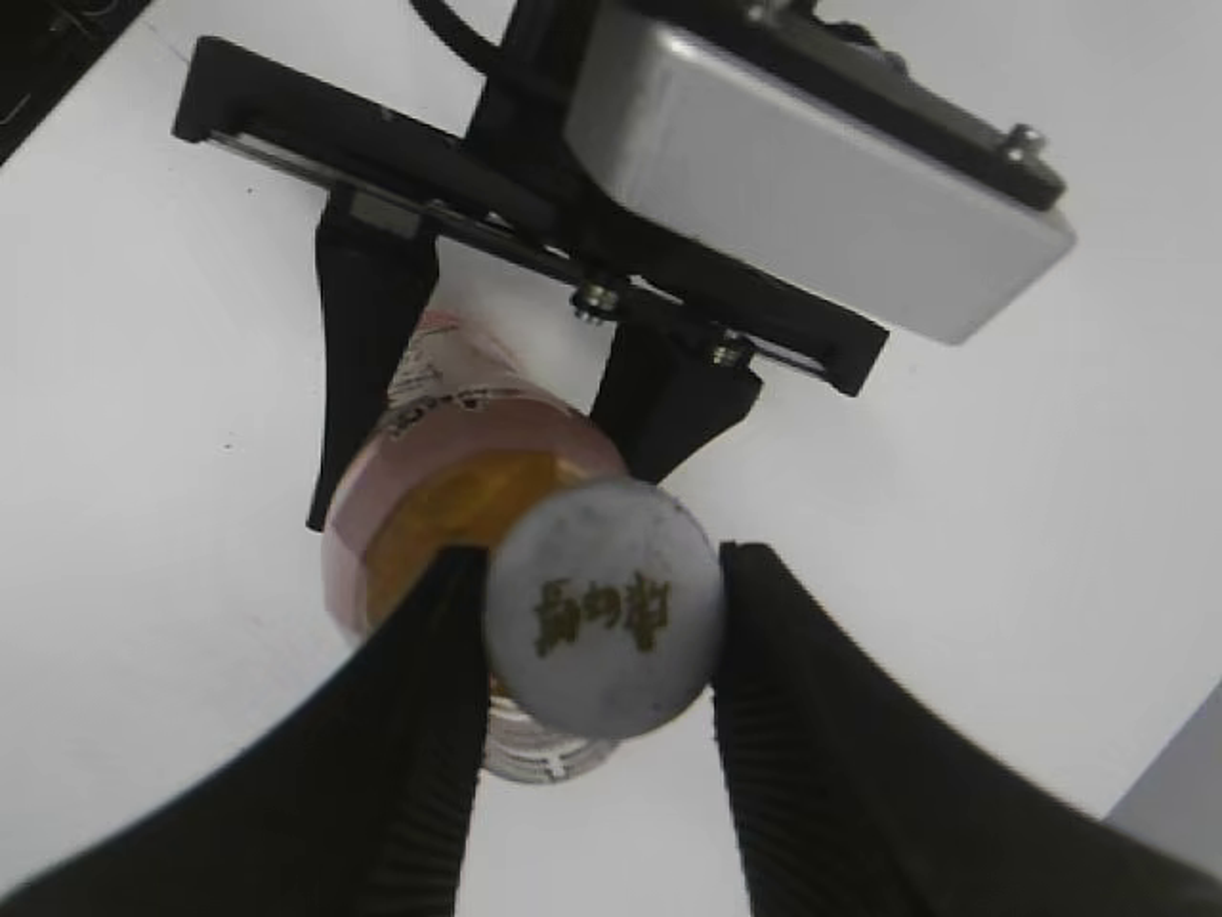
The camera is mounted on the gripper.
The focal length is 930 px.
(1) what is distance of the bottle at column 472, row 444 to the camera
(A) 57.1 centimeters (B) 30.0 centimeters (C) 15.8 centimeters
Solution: (C) 15.8 centimeters
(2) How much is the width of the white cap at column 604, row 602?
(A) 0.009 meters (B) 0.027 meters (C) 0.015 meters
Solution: (B) 0.027 meters
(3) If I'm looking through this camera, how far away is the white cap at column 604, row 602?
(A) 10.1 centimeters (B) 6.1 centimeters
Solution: (A) 10.1 centimeters
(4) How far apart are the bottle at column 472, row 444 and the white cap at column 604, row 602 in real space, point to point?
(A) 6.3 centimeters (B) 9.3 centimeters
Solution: (A) 6.3 centimeters
